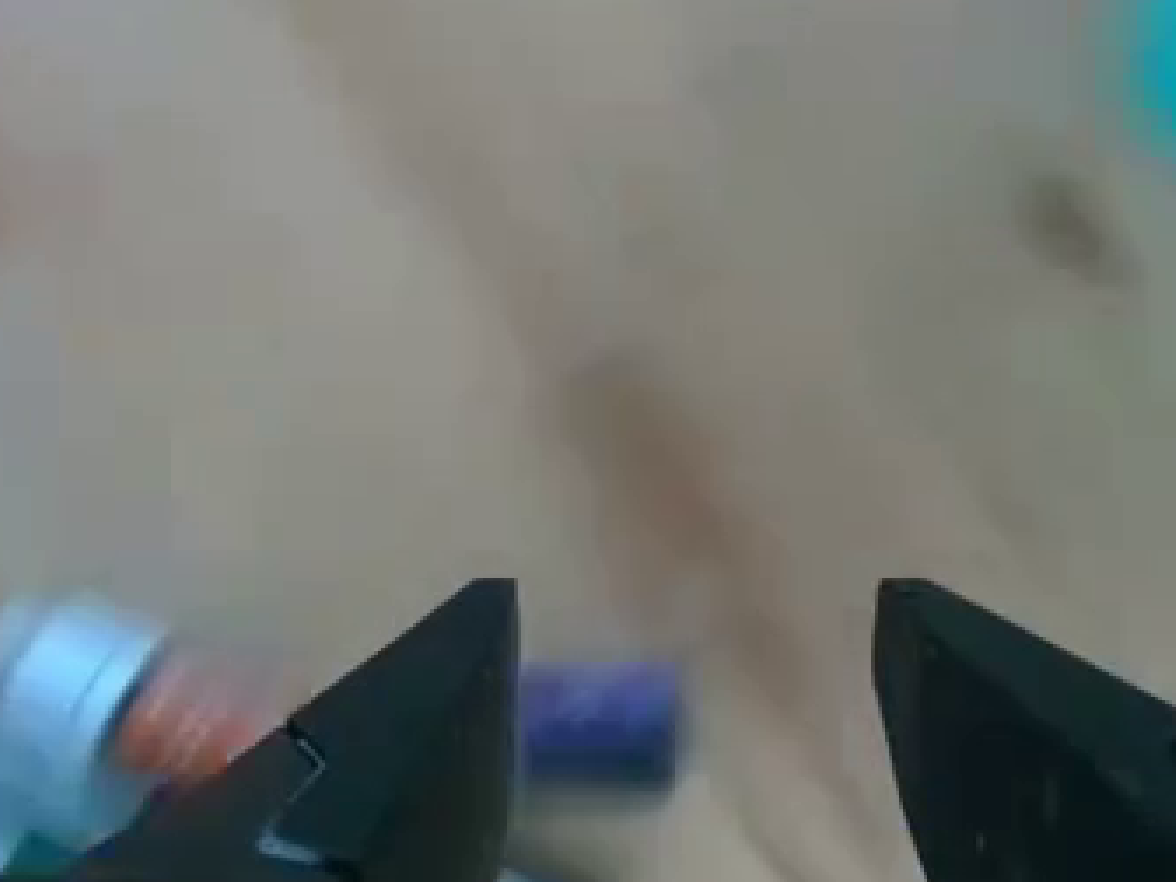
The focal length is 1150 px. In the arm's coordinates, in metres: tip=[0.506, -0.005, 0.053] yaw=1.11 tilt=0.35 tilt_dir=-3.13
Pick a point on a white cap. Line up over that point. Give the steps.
White cap: at (71, 649)
Spot straight below the gripper: (755, 559)
Offset right in the image ≈ -0.097 m
Offset up in the image ≈ -0.012 m
Image right, in the arm's axes = (cos(yaw), sin(yaw)) = (cos(1.11), sin(1.11)) = (0.445, 0.896)
Image up, in the arm's axes = (-sin(yaw), cos(yaw)) = (-0.896, 0.445)
Move = offset right × image right + offset up × image up = -0.097 × (0.445, 0.896) + (-0.012) × (-0.896, 0.445) = (-0.032, -0.092) m
Target = tip + move = (0.506, -0.005) + (-0.032, -0.092) = (0.474, -0.097) m
Distance to move = √((-0.032)² + (-0.092)²) = 0.097 m
Lined up before the move (within 0.02 m)? 0.097 ≥ 0.02, so no
